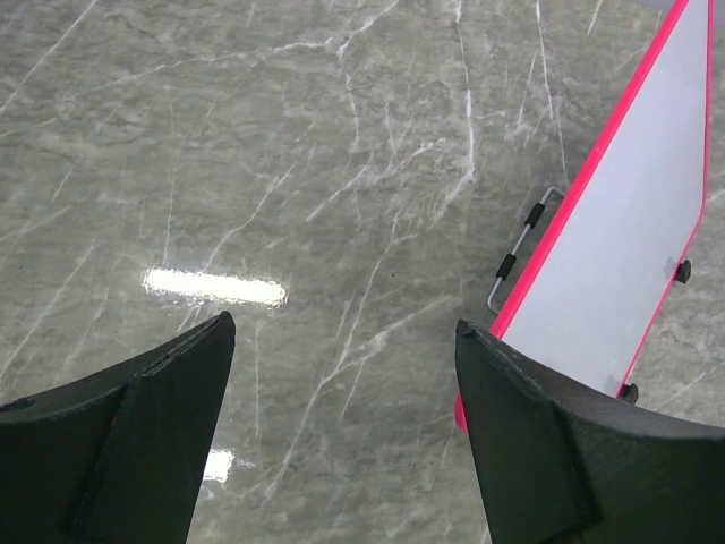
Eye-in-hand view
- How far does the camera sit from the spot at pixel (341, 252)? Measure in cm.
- Approximately 41.9 centimetres
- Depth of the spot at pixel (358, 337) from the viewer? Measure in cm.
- Approximately 41.1 centimetres
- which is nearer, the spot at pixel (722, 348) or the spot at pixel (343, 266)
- The spot at pixel (343, 266)
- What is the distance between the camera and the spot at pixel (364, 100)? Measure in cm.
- Approximately 44.7 centimetres
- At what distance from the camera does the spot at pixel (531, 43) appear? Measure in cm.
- Approximately 49.8 centimetres
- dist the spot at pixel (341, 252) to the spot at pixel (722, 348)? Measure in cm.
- Approximately 44.0 centimetres
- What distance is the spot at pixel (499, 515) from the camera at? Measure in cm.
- Approximately 10.4 centimetres
